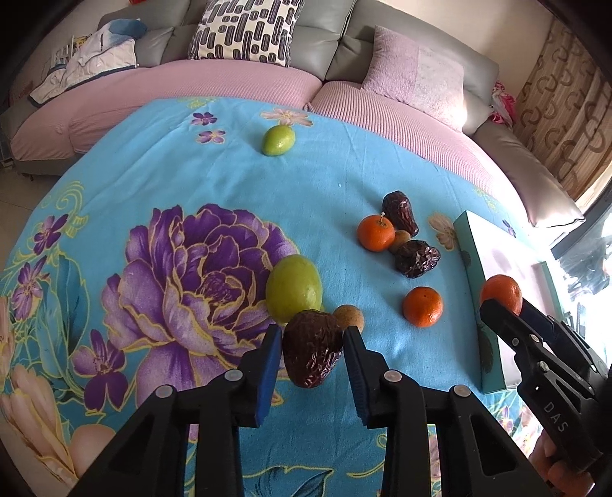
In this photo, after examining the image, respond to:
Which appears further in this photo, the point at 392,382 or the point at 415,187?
the point at 415,187

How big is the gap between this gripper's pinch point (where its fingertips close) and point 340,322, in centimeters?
3.3

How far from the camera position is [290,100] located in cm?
43.3

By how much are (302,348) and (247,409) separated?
5.3 centimetres

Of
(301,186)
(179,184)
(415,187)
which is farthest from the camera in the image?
(415,187)

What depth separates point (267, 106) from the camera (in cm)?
33.7

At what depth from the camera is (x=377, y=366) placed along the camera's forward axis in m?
0.082

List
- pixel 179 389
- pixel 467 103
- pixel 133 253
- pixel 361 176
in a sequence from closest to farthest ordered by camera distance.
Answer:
pixel 179 389
pixel 133 253
pixel 361 176
pixel 467 103

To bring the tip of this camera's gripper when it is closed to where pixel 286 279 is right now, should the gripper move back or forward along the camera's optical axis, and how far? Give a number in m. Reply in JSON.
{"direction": "forward", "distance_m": 0.019}

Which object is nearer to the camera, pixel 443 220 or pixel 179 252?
pixel 179 252

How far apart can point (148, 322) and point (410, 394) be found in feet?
0.532

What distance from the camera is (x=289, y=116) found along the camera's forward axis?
0.332 meters

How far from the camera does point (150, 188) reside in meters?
0.188

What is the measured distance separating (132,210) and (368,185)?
27.0 cm

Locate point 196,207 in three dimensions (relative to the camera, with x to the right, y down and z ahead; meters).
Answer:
(-0.104, -0.057, 0.192)

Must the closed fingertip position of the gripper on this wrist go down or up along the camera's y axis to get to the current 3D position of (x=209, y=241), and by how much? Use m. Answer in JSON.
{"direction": "up", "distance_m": 0.058}

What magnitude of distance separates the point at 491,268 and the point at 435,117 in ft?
2.133

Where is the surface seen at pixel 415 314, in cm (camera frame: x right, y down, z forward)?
(8.7, 3.7, 17.8)

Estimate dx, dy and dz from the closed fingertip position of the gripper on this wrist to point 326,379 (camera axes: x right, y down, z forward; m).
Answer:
(0.012, 0.041, 0.019)

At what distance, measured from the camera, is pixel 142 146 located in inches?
8.46

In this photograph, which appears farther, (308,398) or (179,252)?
(179,252)

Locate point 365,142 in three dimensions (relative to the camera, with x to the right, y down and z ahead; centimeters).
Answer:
(9.1, -21.1, 34.1)

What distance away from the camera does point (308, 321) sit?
0.398 ft

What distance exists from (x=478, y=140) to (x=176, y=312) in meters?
1.187

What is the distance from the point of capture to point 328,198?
245mm

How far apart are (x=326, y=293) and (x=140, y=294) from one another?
5.69 inches

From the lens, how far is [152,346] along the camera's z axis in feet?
0.413
